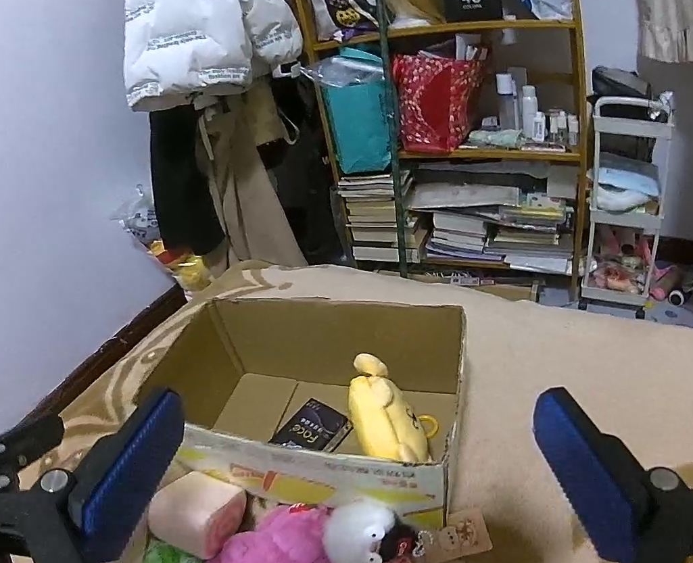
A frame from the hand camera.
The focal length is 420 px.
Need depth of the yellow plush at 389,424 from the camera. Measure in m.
0.283 m
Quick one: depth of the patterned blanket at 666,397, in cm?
31.1 cm
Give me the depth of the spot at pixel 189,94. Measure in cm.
87.2 cm
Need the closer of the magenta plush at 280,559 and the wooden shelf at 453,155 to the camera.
the magenta plush
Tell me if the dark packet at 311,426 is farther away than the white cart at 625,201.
no
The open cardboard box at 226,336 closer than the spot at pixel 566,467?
no
